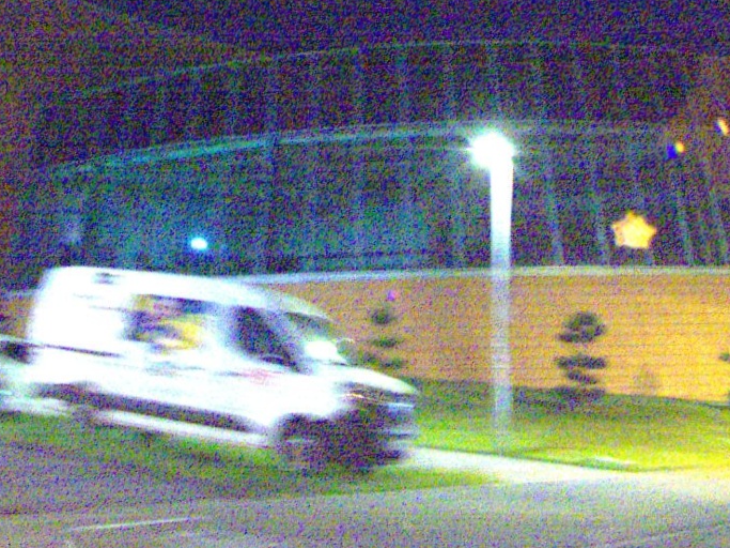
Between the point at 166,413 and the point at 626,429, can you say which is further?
the point at 626,429

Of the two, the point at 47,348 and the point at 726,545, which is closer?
the point at 726,545

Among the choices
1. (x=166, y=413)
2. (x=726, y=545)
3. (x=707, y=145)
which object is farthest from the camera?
(x=707, y=145)

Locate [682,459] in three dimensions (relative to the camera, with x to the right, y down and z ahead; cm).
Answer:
(505, 293, 1820)

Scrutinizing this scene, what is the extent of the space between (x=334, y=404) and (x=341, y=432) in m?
0.37

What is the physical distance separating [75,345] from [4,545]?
25.4ft

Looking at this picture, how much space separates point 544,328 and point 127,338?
20.2 m

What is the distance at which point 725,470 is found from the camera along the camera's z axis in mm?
17148

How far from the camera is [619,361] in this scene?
33180mm

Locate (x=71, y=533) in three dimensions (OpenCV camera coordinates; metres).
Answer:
(-2.32, 1.97, 8.08)

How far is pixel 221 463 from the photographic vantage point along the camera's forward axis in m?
13.0

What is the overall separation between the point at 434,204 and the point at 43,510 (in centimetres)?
4259

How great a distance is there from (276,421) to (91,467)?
273 cm

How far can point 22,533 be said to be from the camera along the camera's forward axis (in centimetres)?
789

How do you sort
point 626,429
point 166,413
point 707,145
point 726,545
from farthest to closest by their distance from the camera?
point 707,145 → point 626,429 → point 166,413 → point 726,545

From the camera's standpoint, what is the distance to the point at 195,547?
7.76 m

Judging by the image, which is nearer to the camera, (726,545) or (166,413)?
(726,545)

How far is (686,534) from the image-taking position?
32.7 feet

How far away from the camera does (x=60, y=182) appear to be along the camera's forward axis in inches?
1626

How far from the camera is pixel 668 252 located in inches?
1457

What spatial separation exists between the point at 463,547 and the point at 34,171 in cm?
3505

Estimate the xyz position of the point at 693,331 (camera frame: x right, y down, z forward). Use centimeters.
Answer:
(972, 178, 3446)

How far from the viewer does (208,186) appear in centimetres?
4247
